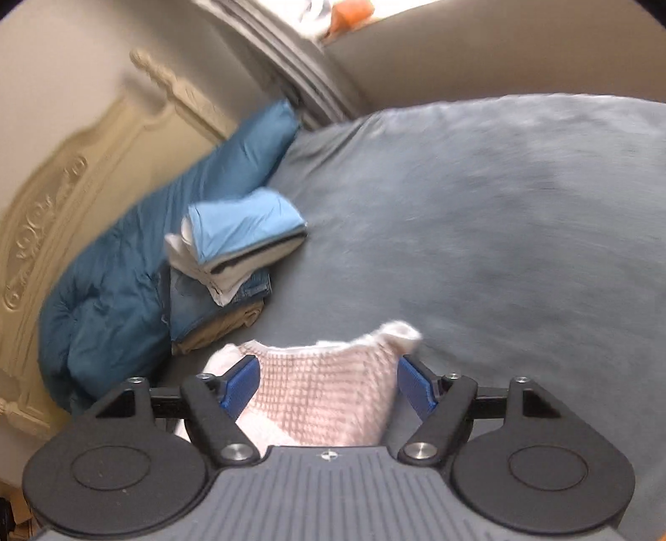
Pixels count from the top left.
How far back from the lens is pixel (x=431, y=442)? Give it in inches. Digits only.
2.4
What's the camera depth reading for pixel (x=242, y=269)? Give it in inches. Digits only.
26.0
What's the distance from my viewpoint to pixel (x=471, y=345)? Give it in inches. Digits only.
14.8
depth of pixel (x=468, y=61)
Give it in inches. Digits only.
42.3
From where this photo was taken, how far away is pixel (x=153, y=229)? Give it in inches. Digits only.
37.2
